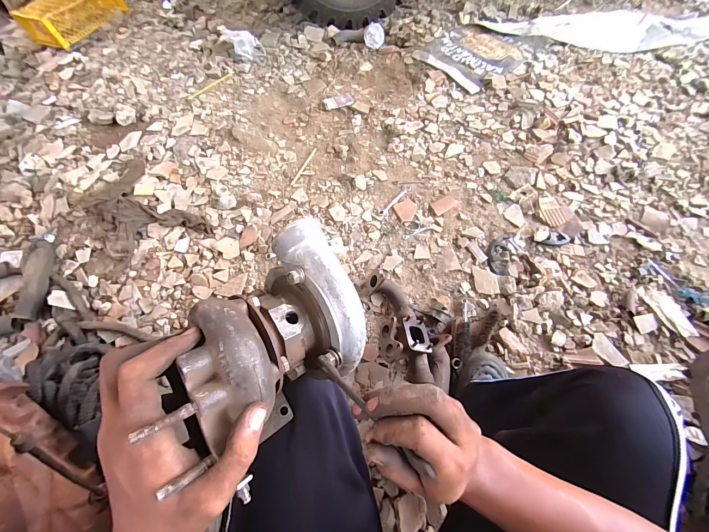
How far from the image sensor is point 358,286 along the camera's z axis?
0.960m

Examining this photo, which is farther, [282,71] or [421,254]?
[282,71]

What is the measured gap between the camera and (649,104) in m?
1.220

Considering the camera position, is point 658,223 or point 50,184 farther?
point 50,184

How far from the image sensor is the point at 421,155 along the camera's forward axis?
120.3 cm

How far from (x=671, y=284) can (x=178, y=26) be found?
2.416m

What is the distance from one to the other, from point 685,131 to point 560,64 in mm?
539

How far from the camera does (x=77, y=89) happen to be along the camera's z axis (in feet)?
4.824

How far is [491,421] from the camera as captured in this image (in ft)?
2.095

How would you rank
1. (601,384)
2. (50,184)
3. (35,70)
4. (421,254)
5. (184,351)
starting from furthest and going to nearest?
(35,70), (50,184), (421,254), (601,384), (184,351)

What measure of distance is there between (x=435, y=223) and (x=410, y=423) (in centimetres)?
89.3

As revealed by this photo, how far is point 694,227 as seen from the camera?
100.0 cm

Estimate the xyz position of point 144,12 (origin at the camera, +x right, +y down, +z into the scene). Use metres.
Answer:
(-1.189, -1.436, 1.797)

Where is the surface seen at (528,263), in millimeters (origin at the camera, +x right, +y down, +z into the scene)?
(534, -9, 973)

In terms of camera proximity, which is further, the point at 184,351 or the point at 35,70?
the point at 35,70

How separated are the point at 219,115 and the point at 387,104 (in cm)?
71.1

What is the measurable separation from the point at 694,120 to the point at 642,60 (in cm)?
36.6

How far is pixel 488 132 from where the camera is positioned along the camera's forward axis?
1234 mm

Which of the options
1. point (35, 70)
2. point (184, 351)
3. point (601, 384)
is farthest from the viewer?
point (35, 70)

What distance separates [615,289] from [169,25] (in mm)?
2369

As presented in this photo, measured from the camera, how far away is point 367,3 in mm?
1485

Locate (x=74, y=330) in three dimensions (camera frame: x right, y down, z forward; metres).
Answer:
(-0.783, 0.180, 0.887)

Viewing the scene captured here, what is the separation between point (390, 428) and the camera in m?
0.225
